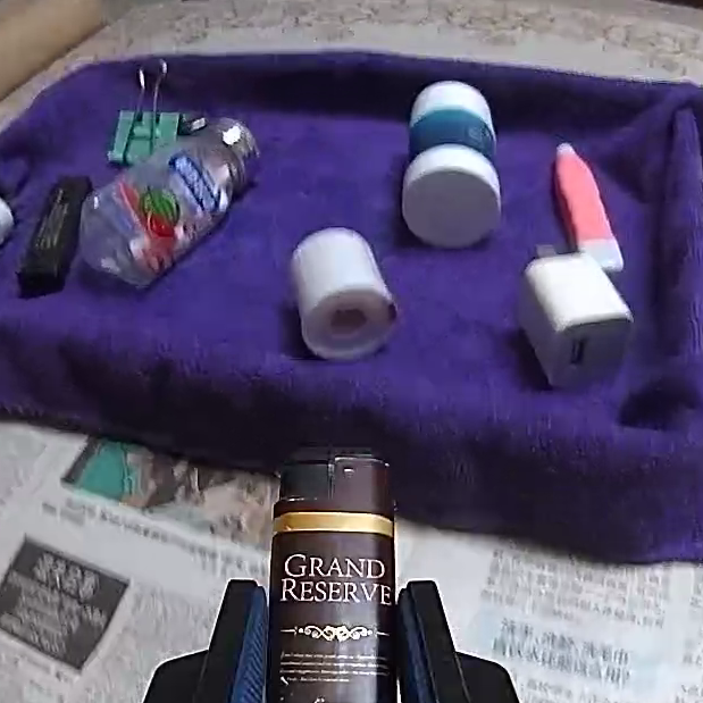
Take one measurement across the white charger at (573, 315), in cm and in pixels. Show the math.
Physical size: about 3.9 cm
Endpoints: (546, 257), (603, 376)
Apparent size = sqrt((603 - 546)^2 + (376 - 257)^2) = 132 px
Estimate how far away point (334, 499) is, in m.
0.123
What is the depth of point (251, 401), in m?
0.181
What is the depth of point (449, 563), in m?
0.178
